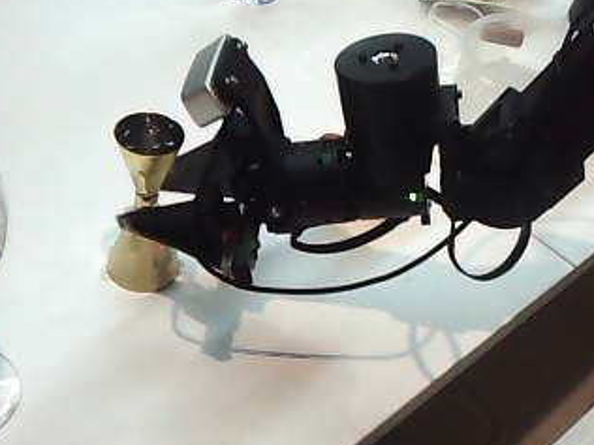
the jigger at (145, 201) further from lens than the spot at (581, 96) yep
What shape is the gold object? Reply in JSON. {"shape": "hourglass"}
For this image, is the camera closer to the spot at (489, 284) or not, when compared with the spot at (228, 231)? nope
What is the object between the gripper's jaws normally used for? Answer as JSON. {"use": "measuring liquids for drinks"}
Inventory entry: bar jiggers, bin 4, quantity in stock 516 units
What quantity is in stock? There are 516 units in stock.
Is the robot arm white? No, it's black.
